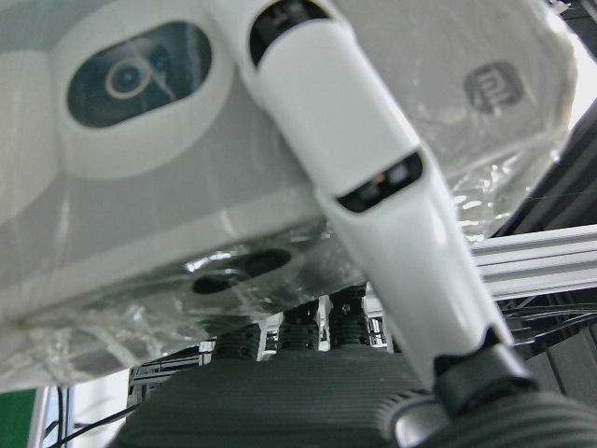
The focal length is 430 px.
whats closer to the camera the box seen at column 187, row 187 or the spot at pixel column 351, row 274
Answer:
The nearer one is the box seen at column 187, row 187.
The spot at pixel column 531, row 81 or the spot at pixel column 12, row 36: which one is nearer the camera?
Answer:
I'd say the spot at pixel column 531, row 81.
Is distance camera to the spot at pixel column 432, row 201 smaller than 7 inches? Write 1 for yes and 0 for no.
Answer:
1
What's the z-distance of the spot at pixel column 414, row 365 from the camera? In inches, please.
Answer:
3.4 inches or so.
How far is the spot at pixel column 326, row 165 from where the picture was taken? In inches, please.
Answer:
Estimated at 3.3 inches.
